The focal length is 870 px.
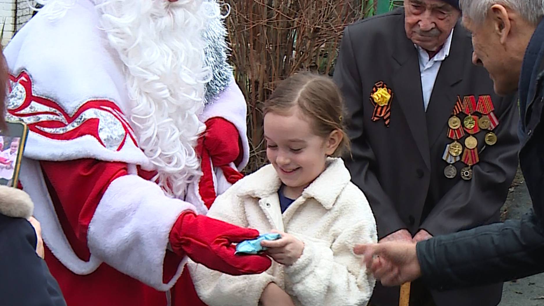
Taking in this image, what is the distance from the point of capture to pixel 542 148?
224 cm

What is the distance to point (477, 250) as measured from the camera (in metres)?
2.72

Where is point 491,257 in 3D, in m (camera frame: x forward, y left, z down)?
(2.70, -0.68, 0.32)

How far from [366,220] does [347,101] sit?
91 centimetres

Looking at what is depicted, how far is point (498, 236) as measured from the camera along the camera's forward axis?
8.87 ft

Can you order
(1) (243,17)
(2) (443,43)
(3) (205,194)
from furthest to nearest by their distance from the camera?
(1) (243,17)
(2) (443,43)
(3) (205,194)

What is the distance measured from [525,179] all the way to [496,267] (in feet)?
1.45

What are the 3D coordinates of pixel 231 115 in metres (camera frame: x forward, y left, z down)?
(3.04, 0.14, -0.13)

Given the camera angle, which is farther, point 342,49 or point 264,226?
point 342,49

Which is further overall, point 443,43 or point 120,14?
point 443,43

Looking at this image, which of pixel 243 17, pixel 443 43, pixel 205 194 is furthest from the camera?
pixel 243 17

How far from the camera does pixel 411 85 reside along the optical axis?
3458 mm

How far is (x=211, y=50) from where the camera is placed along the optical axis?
309 centimetres

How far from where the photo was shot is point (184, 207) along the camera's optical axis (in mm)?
2468

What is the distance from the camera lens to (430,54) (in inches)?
139

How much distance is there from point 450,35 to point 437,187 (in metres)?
0.62

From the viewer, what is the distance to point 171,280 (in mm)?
2559

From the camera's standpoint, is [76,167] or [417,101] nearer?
[76,167]

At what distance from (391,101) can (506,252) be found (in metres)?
1.00

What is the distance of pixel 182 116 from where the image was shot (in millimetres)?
2838

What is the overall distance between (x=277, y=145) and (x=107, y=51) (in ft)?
1.97

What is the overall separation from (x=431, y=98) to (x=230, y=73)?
2.77 feet

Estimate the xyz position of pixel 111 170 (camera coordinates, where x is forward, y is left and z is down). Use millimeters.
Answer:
(2480, 454, 50)
